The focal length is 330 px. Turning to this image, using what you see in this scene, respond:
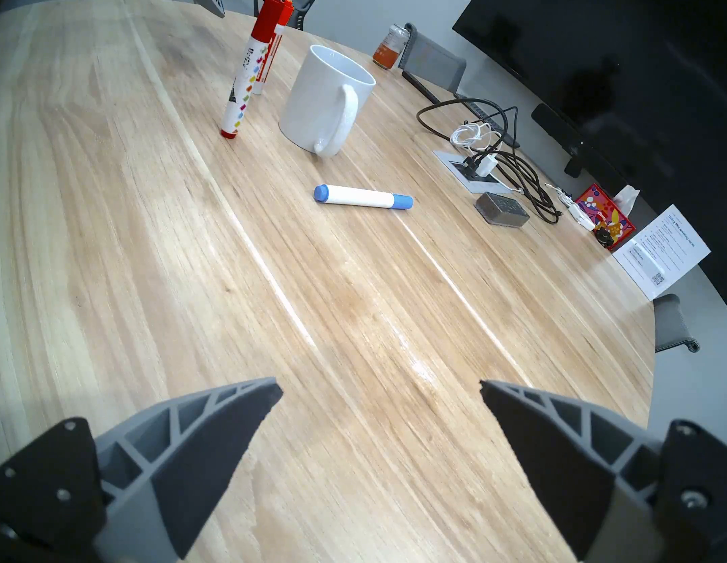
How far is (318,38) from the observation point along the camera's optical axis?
2.563ft

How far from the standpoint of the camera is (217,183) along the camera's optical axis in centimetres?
27.5

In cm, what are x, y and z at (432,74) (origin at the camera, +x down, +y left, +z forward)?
(-83.3, -26.9, 125.4)

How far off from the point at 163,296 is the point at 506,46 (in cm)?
154.7

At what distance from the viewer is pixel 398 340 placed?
0.268 meters

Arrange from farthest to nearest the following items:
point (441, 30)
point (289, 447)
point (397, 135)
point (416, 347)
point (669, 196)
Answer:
point (441, 30)
point (669, 196)
point (397, 135)
point (416, 347)
point (289, 447)

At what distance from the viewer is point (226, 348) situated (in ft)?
0.633

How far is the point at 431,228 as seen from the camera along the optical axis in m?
0.422

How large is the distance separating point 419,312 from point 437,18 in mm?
1779

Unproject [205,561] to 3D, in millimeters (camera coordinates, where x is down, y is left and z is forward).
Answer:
(124, 72, 122)

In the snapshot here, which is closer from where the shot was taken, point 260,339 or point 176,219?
point 260,339

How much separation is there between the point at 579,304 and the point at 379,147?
440mm

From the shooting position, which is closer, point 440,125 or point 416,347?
point 416,347

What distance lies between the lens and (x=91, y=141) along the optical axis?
0.232 meters

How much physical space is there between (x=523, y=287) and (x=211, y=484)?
1.555 ft

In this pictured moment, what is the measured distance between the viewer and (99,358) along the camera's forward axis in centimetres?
15.3

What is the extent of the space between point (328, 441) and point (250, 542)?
67 mm

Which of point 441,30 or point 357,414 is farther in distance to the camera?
point 441,30

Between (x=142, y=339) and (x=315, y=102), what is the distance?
29.1 cm

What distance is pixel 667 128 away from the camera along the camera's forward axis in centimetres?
88.9

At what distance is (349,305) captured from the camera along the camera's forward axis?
0.265 meters

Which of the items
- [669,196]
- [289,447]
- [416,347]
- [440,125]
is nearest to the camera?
[289,447]

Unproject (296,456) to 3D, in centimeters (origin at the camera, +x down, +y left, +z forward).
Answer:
(9.6, 3.7, 17.3)
